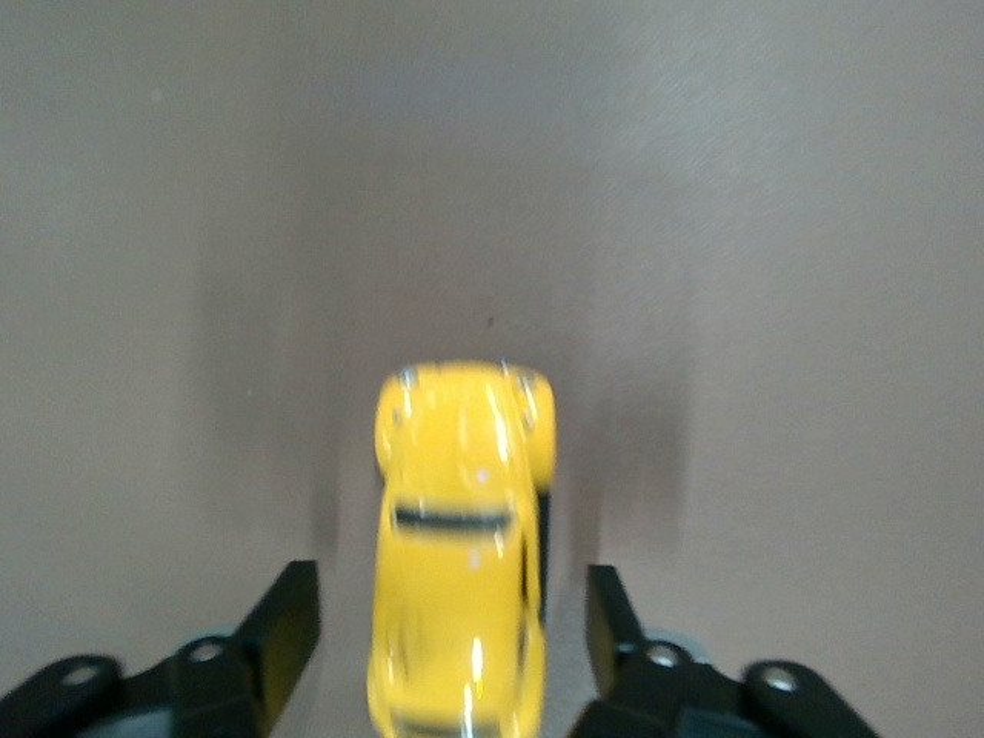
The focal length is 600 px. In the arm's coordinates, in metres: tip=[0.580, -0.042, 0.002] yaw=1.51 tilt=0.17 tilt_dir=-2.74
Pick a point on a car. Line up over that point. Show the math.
Car: pixel (460, 537)
Where the gripper would land: (456, 587)
Error right in the image ≈ 0.006 m
Error up in the image ≈ 0.022 m
Image right, in the arm's axes = (cos(yaw), sin(yaw)) = (cos(1.51), sin(1.51)) = (0.061, 0.998)
Image up, in the arm's axes = (-sin(yaw), cos(yaw)) = (-0.998, 0.061)
Move = error right · image right + error up · image up = 0.006 · (0.061, 0.998) + 0.022 · (-0.998, 0.061) = (-0.022, 0.007) m
Goal = tip + move = (0.580, -0.042) + (-0.022, 0.007) = (0.558, -0.035) m
Distance to move = √((-0.022)² + 0.007²) = 0.023 m
Lined up before the move (within 0.02 m)? 0.023 ≥ 0.02, so no
